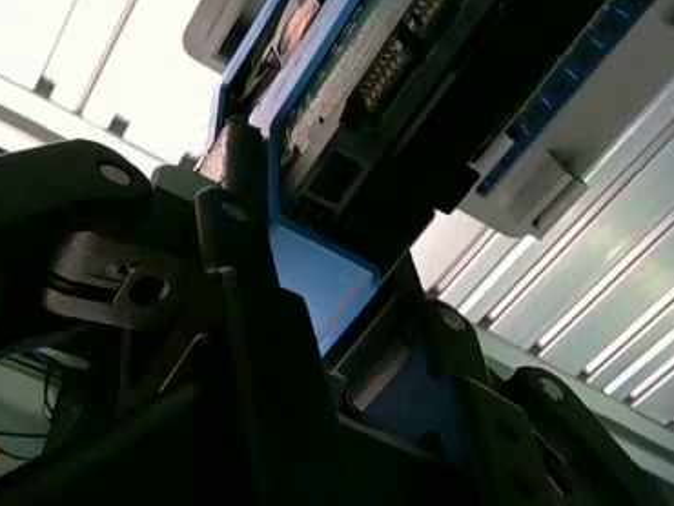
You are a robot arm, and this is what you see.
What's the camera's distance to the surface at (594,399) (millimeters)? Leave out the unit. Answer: 476
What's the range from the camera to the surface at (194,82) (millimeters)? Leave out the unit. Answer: 343
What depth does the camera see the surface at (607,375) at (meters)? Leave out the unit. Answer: 0.465
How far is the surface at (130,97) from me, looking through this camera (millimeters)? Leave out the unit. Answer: 344
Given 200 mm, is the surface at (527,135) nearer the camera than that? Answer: no
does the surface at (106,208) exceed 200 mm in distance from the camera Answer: no
